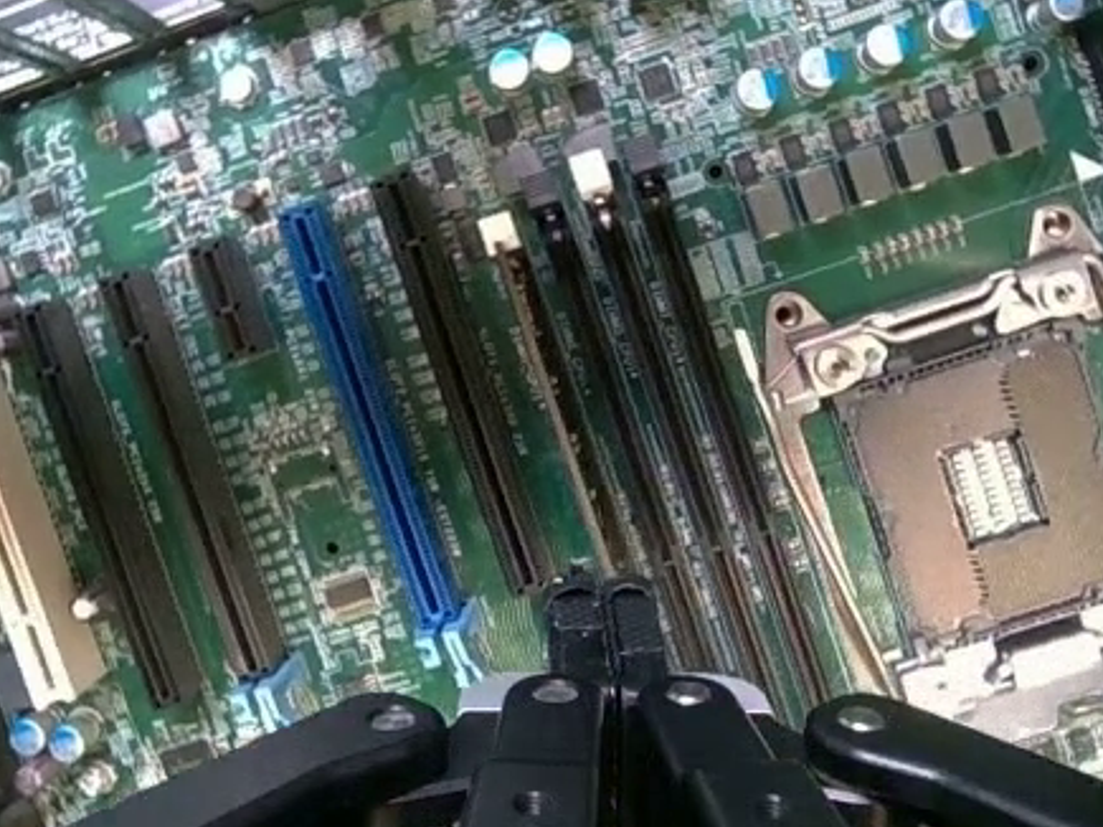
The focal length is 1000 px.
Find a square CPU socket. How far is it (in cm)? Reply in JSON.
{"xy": [992, 488], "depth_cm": 20.3}
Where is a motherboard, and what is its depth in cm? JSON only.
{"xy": [688, 234], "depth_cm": 20.6}
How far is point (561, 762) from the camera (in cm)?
9.4
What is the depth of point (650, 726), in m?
0.107
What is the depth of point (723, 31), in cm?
20.4
